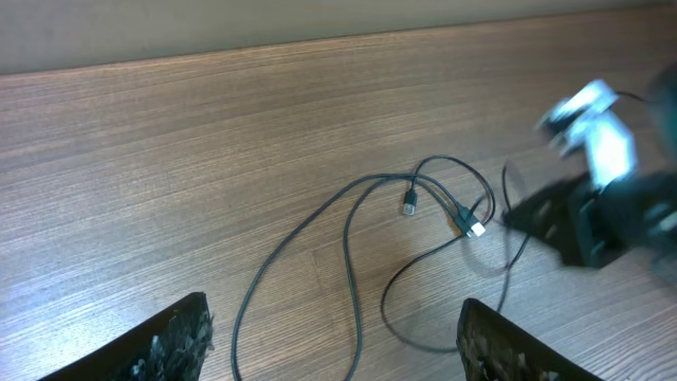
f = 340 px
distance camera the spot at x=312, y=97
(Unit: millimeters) 453 mm
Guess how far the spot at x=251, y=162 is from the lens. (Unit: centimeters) 40.5 cm
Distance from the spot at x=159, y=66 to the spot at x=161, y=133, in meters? 0.093 m
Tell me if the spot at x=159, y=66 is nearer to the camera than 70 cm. yes
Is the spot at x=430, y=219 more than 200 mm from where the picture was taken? yes
